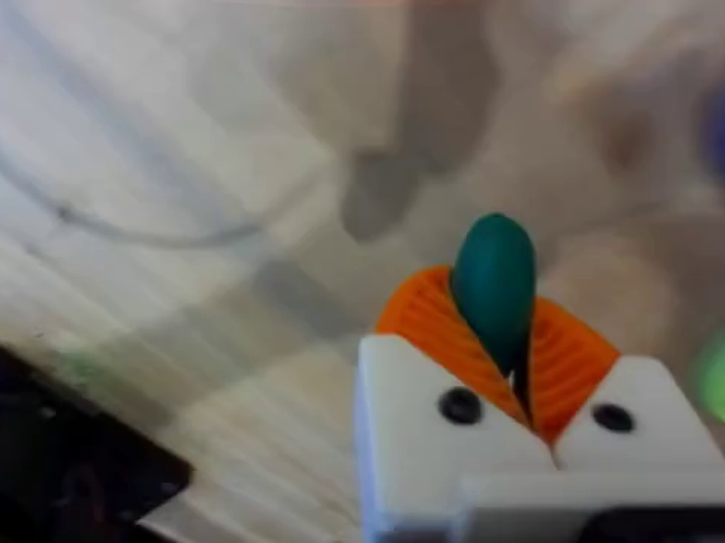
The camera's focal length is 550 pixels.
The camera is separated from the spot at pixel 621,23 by 22.7 centimetres.
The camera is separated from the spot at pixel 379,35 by 22.0 centimetres.
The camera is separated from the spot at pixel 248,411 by 33.2 centimetres.
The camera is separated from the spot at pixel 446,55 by 22.8 centimetres.
